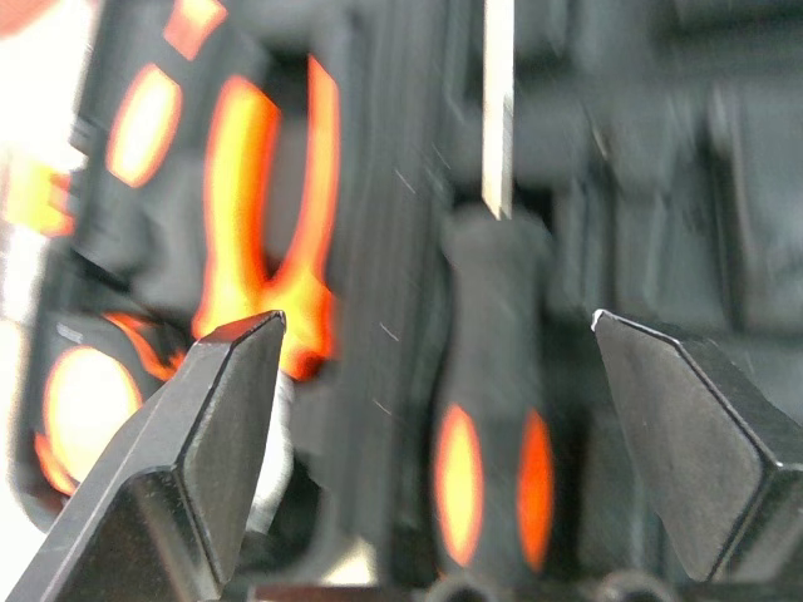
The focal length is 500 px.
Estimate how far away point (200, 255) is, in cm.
15.2
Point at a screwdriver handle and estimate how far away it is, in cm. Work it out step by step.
Pixel: (492, 469)
Edges: (493, 218), (493, 578)
Span in the image = 578 − 218 = 360 px
Real span ≈ 7.7 cm
Depth = focal length × real span ÷ span in the image = 500 × 7.7 ÷ 360 = 10.7 cm
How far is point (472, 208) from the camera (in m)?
0.12
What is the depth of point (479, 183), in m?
0.12
